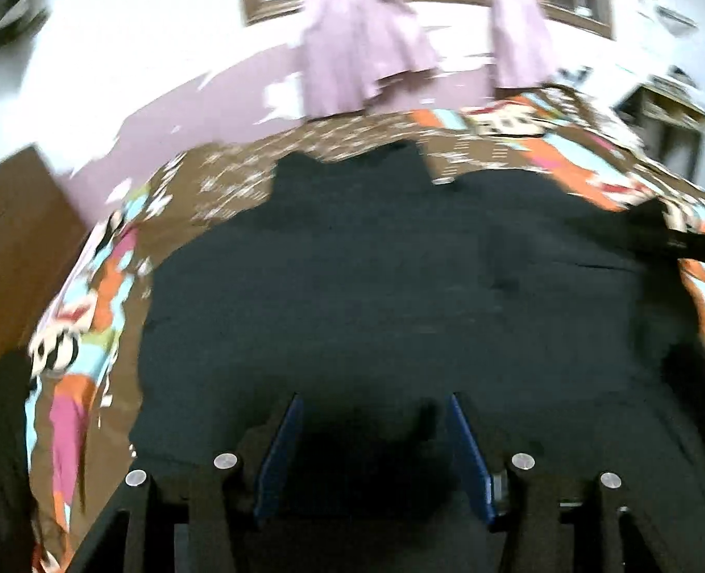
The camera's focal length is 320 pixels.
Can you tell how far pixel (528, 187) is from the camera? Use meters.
0.321
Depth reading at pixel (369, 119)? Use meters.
0.874
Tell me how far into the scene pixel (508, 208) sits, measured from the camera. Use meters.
0.309
